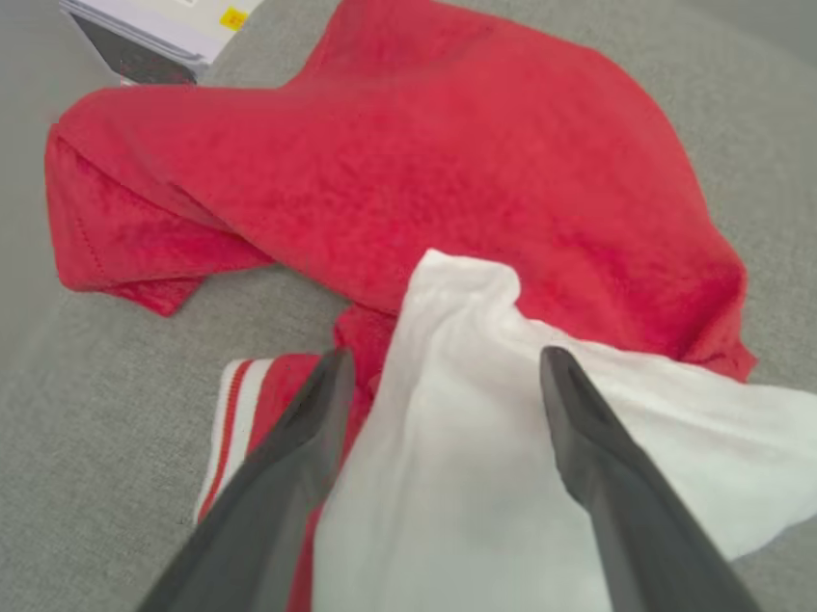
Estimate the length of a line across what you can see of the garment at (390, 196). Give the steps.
Actual span ≈ 20.9 cm
Edge pixels: (49, 214), (696, 181)
Apparent span = sqrt((696 - 49)^2 + (214 - 181)^2) = 648 px
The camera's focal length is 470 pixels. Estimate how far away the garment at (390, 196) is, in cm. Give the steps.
Distance = focal length * actual span / apparent span = 470 * 20.9 / 648 = 15.2 cm
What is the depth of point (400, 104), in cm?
14.0
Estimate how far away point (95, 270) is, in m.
0.152
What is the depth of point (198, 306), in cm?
17.7
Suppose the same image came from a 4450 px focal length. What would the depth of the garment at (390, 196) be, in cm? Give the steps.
Distance = focal length * actual span / apparent span = 4450 * 20.9 / 648 = 143.5 cm
